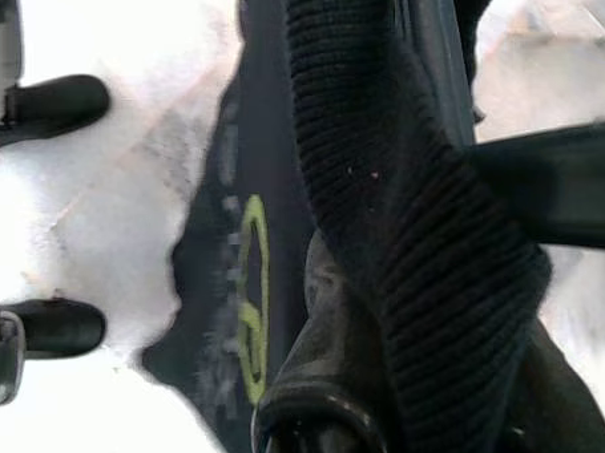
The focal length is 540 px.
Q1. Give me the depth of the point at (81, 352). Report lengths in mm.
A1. The point at (81, 352) sits about 638 millimeters away.

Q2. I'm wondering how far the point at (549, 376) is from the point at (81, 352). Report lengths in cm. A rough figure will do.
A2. About 65 centimeters apart.

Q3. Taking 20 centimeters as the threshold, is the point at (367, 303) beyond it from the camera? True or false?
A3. False.

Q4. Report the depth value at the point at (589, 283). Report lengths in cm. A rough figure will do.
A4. It's 84 centimeters away.

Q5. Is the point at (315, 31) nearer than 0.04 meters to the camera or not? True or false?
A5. False.

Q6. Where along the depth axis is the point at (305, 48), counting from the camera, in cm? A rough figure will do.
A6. About 8 centimeters.

